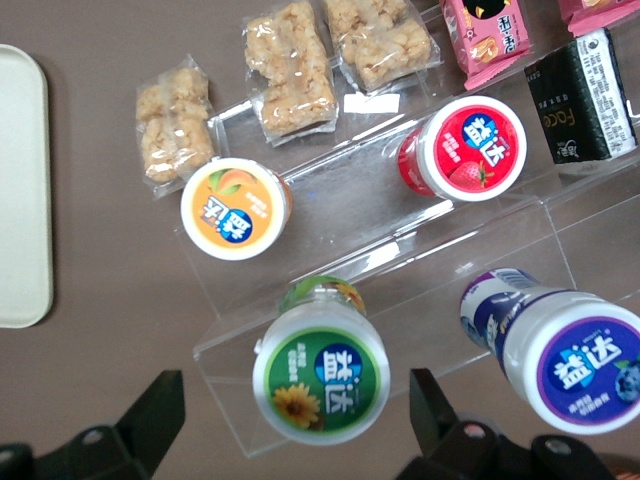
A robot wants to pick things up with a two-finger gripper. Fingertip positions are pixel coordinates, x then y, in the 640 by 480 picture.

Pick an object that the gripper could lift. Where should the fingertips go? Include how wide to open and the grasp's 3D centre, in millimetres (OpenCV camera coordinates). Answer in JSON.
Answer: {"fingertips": [[213, 271], [288, 151]], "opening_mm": 86, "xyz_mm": [-45, -17, 232]}

